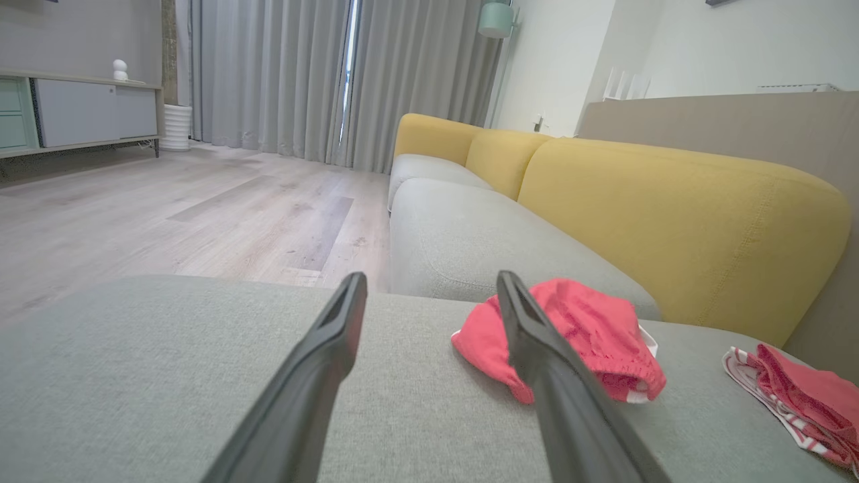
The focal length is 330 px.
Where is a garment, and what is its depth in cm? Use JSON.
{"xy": [594, 319], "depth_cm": 33.9}
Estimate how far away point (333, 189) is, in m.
2.451
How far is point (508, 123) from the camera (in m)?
2.799
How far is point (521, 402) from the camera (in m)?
0.277
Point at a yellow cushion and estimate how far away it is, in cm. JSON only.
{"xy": [720, 227], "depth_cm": 67.0}
